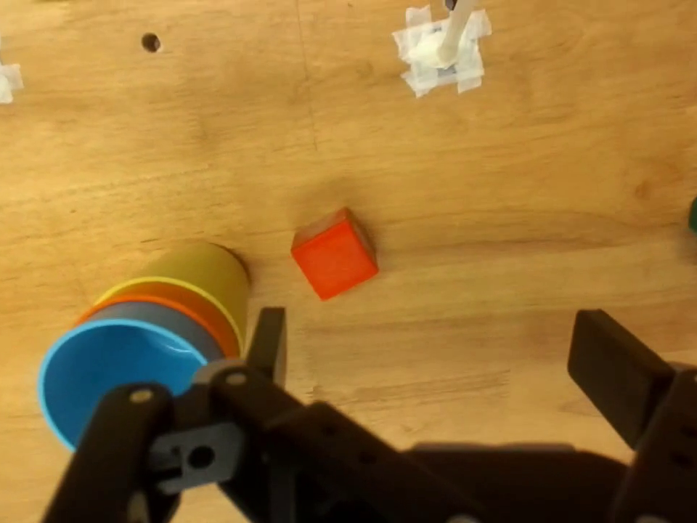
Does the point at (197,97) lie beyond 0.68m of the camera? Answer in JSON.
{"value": false}
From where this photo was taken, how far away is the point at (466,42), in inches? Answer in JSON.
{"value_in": 11.1}
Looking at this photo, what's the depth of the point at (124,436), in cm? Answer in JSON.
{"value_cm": 9.3}
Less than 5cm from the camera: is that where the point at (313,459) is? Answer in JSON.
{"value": false}
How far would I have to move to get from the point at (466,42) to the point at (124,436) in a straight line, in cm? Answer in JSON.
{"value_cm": 25.8}
